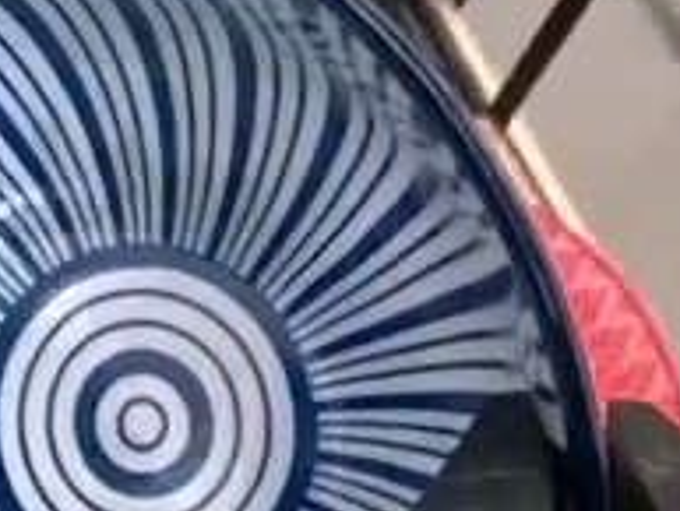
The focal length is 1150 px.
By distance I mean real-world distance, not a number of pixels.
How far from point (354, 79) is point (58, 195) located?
0.142ft

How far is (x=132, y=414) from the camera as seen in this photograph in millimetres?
152

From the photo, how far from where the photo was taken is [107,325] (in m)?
0.152

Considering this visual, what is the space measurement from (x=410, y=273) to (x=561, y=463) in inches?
1.68

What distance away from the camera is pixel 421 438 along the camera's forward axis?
134 mm

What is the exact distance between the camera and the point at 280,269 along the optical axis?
0.142m

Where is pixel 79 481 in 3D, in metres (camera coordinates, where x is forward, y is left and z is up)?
(0.153, 0.034, -0.029)

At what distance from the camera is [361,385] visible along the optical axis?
13.9cm

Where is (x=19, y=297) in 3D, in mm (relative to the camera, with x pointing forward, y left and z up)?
(151, 40, -5)

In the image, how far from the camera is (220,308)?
0.148 meters

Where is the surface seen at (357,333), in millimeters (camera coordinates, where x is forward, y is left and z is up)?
(138, -3, -9)

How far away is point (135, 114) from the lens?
0.452 ft

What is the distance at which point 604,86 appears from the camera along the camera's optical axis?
1.878 metres

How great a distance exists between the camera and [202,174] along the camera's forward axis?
0.141 m
